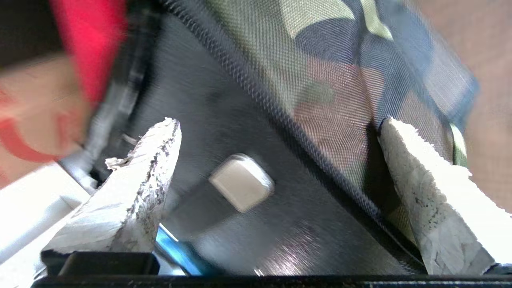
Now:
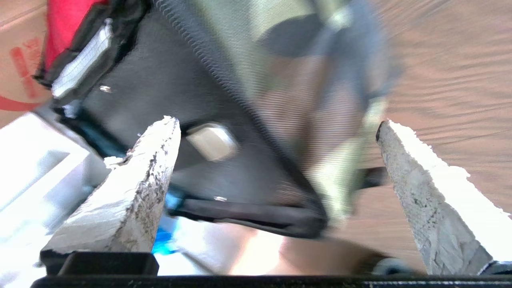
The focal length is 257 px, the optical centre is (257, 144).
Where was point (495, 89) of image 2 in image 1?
[500, 188]
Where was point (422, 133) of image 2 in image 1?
hidden
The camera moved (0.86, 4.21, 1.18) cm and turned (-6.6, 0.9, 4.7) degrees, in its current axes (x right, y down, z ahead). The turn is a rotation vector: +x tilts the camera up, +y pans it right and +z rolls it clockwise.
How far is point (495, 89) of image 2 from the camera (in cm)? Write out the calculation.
In image 1: (500, 188)
Lens distortion: small
With the camera's turn undone = (500, 188) rotated by (6.6, -0.9, -4.7) degrees = (492, 138)
Shift in y = 138 - 89 = 49 px
Pixels from centre = 138 - 144 = -6 px
Depth = (focal length × move down - pixels from centre × move ahead) / shift = (257 × 4.21 - (-6) × 1.18) / 49 = (1081.97 - (-7.08)) / 49 = 1089.05 / 49 = 22.2 cm
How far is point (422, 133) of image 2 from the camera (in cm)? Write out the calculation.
In image 1: hidden, so can't triangulate
Estimated depth ≈ 27.9 cm
